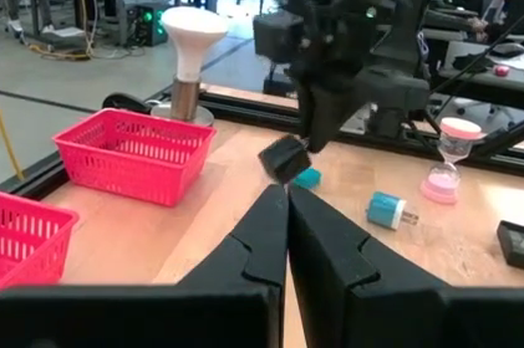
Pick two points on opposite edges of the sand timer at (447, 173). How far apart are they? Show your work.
Physical span ~ 10.4 cm
Endpoints: (438, 202), (464, 120)
Span in pixels = sqrt((464 - 438)**2 + (202 - 120)**2) = 86 px
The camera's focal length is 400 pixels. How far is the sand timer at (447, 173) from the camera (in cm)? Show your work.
Distance from the camera = focal length * physical span / span in pixels = 400 * 10.4 / 86 = 48.4 cm
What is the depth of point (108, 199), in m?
0.426
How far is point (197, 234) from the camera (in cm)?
38.9
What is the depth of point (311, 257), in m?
0.079
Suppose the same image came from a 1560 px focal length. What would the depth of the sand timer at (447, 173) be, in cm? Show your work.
Distance from the camera = focal length * physical span / span in pixels = 1560 * 10.4 / 86 = 188.7 cm
